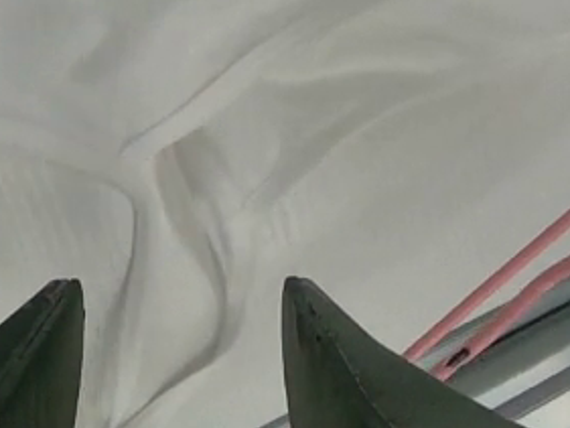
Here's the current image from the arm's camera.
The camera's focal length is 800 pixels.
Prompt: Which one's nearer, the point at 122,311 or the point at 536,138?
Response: the point at 122,311

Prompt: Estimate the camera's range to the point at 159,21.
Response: ~22.9 cm

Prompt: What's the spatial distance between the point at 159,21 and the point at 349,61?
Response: ~6.7 cm

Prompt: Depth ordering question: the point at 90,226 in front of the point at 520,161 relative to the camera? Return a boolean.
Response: true

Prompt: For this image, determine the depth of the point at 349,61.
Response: ~26.2 cm

